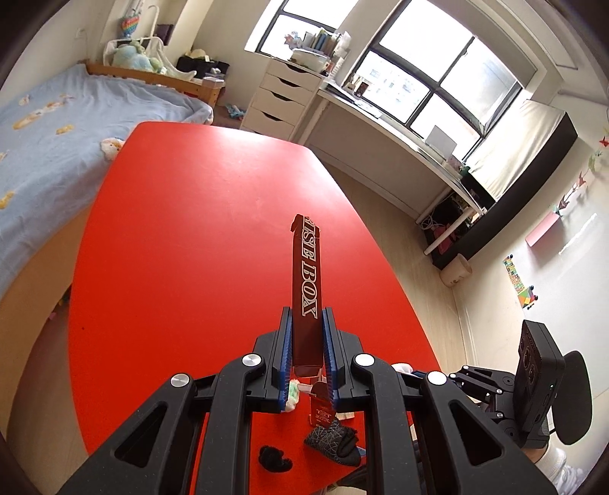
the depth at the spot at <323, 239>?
Somewhere near 42.0 centimetres.
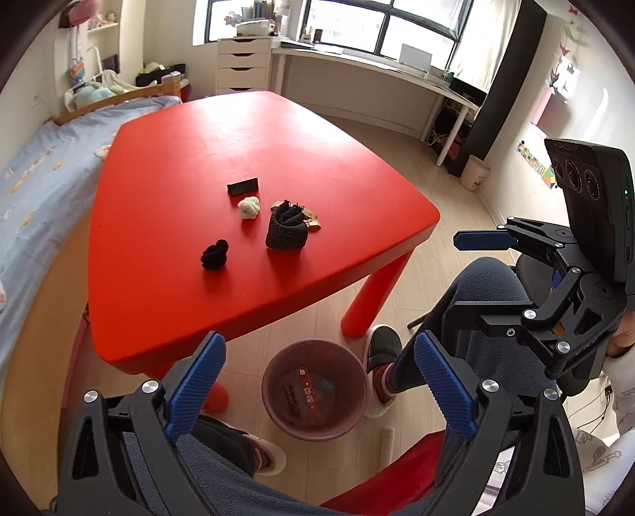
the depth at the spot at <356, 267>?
Somewhere near 27.8 centimetres.
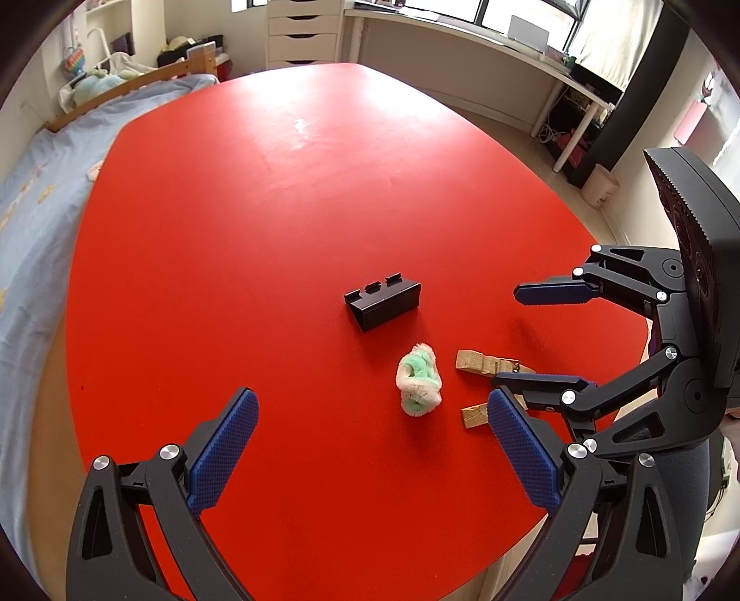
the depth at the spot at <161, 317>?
Somewhere near 15.0 centimetres.
